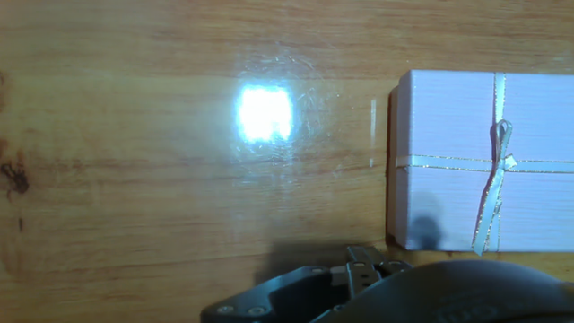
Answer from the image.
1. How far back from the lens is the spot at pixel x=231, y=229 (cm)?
40.7 cm.
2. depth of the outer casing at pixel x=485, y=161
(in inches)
It's about 13.4 in away.
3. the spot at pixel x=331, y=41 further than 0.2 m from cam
yes
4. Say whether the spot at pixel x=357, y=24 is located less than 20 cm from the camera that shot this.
no
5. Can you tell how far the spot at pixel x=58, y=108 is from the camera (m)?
About 0.402 m from the camera.
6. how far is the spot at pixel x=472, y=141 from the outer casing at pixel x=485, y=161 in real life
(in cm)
Roughly 2.0 cm in a straight line.
